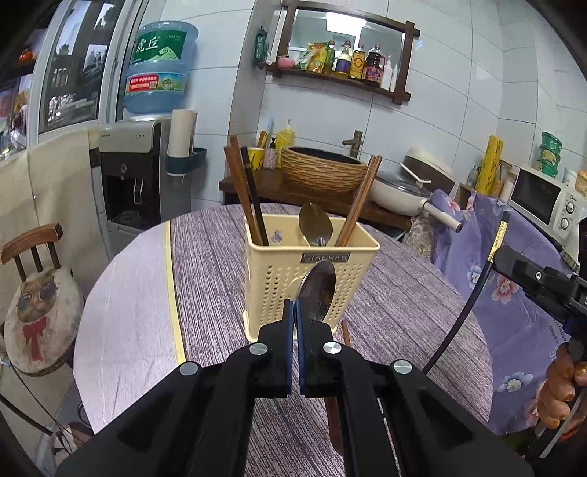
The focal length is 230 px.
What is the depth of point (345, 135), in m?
1.094
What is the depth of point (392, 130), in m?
1.036
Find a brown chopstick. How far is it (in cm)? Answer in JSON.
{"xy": [239, 179], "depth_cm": 21.2}
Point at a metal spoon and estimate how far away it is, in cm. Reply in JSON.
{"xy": [314, 222], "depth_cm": 25.4}
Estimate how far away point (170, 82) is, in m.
0.541
